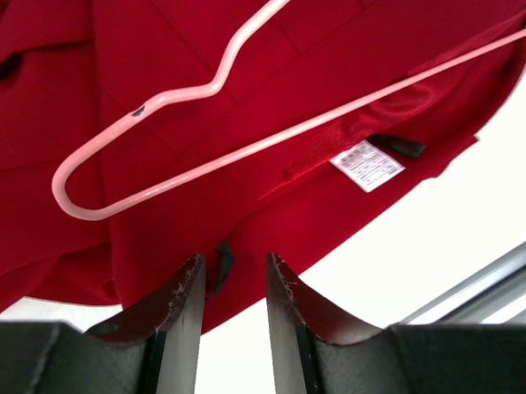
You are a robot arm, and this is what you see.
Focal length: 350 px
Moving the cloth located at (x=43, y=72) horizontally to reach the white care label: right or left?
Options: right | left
right
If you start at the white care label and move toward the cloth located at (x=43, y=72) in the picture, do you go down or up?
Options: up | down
up
